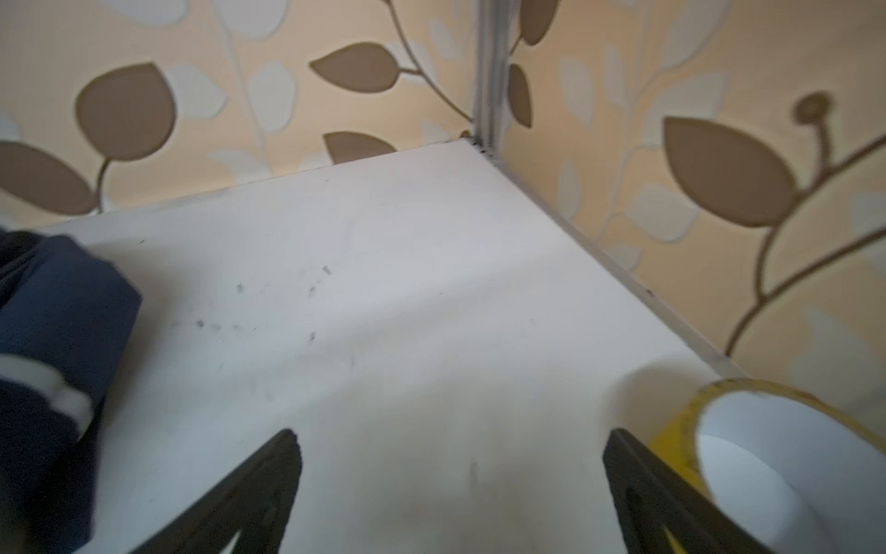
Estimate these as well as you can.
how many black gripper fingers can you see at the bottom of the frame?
There are two black gripper fingers.
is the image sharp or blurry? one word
Blurry
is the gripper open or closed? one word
Open
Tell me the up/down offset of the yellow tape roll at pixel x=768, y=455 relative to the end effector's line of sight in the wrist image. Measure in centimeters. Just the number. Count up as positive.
-6.4
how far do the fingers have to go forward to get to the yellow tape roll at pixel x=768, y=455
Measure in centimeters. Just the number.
4.4
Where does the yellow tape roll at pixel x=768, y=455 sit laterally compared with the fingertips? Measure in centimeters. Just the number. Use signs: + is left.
-16.7
